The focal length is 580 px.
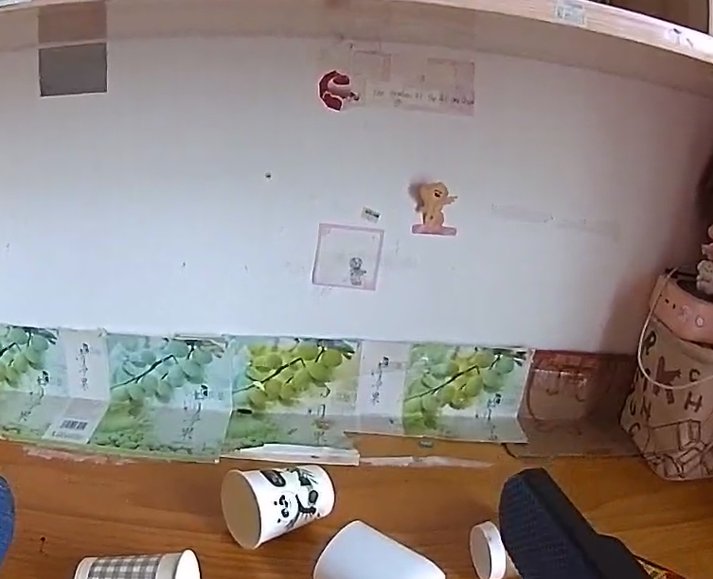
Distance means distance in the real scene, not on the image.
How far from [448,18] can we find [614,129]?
36.6 cm

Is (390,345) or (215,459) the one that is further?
(390,345)

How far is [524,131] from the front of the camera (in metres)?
0.61

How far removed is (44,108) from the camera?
553 millimetres

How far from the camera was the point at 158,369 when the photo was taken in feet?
2.19

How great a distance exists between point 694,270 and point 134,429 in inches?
28.66

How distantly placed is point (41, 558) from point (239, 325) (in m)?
0.34

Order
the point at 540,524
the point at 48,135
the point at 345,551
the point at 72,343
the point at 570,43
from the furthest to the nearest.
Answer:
1. the point at 72,343
2. the point at 48,135
3. the point at 345,551
4. the point at 570,43
5. the point at 540,524

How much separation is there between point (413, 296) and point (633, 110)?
1.141 feet

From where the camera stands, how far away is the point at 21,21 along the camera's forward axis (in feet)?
1.05

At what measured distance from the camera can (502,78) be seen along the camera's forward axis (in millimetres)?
588

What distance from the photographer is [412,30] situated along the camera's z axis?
0.45m

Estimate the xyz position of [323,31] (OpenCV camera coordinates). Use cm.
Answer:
(-2.4, -24.1, 50.8)

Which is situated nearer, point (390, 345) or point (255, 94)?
point (255, 94)

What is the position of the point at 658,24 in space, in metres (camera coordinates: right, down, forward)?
(0.191, -0.158, 0.294)

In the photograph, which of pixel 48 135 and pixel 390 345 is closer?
pixel 48 135

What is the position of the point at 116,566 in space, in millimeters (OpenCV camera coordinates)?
(-168, 204, 365)

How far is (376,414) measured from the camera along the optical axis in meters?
0.71

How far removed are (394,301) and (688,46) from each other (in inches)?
17.07

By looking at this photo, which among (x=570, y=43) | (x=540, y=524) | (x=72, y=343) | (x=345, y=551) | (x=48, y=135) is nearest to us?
(x=540, y=524)

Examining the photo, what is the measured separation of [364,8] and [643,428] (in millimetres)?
607

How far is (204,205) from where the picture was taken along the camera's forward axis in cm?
60.9

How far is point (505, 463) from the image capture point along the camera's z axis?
644 millimetres
